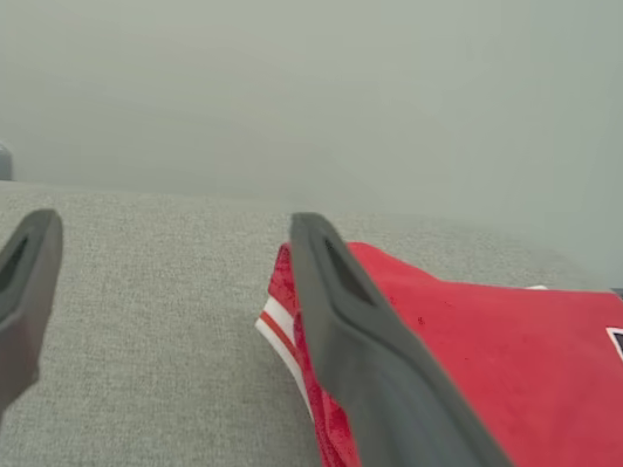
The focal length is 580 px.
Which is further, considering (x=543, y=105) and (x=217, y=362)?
(x=543, y=105)

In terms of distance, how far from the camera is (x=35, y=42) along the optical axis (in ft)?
1.800

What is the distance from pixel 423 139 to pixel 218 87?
257 mm

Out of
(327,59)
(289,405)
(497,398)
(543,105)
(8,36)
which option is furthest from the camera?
(543,105)

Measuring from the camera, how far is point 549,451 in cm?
21.7

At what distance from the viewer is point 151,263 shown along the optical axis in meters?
0.316

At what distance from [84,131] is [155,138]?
82 millimetres

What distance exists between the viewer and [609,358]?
27.0 cm

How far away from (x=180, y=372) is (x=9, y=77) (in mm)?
461

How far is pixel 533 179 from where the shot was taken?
32.14 inches

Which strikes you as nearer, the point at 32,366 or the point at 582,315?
the point at 32,366

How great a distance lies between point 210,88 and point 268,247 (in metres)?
0.326

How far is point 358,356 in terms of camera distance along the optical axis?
86mm

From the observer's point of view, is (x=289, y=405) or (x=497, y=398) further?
(x=289, y=405)

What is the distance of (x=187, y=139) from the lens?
0.659 meters

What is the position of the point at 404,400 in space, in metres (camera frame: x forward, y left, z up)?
(0.078, -0.011, -0.020)

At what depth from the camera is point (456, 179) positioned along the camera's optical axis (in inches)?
30.99

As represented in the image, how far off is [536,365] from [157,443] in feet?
0.472

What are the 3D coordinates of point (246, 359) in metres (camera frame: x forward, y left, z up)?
(0.279, 0.030, -0.059)

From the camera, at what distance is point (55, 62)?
56.6cm

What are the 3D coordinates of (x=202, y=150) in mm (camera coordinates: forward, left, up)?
(672, 125, 96)

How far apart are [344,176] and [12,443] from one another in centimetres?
57.8

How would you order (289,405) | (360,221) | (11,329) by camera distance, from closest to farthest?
1. (11,329)
2. (289,405)
3. (360,221)
